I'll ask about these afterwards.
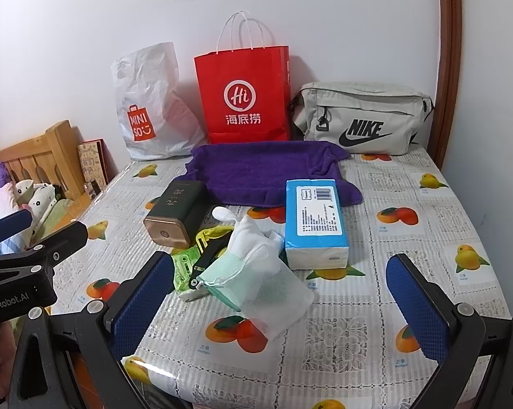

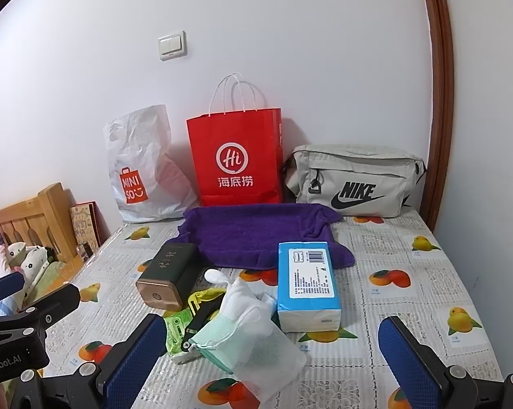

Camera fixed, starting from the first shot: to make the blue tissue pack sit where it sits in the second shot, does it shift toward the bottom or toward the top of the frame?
toward the bottom
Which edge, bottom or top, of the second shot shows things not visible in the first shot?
top
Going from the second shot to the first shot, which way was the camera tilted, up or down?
down
